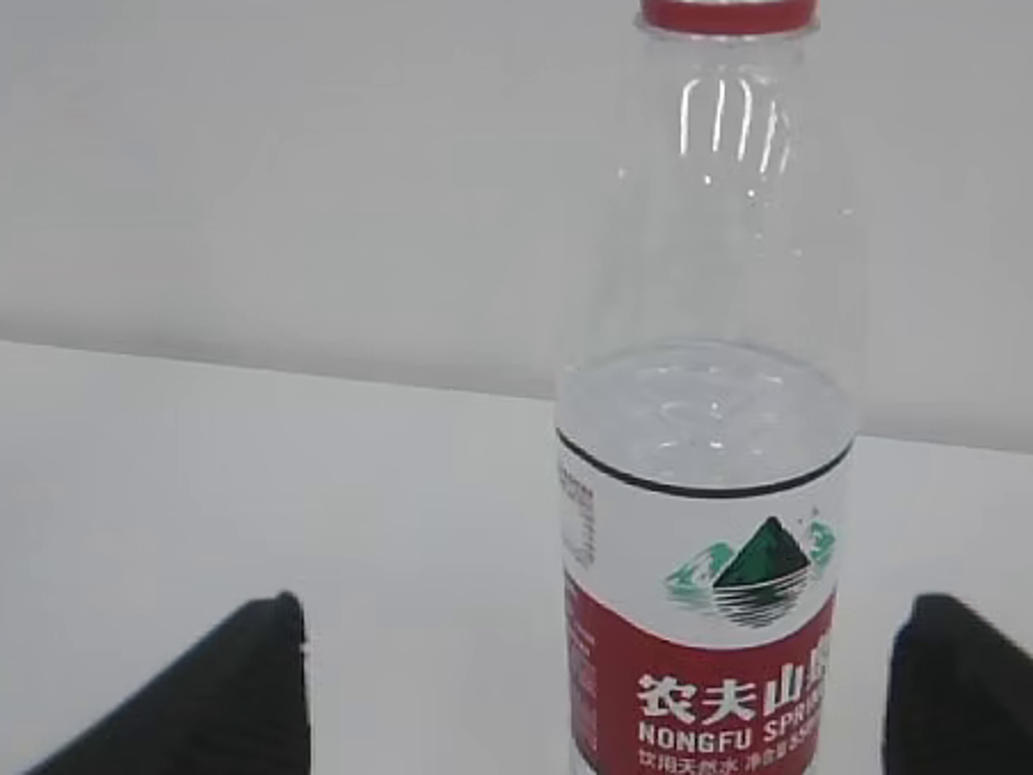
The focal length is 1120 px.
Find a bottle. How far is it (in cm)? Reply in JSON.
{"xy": [705, 389], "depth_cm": 21.2}
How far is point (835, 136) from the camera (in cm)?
43.8
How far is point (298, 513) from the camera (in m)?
0.44
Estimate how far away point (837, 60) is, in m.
0.42
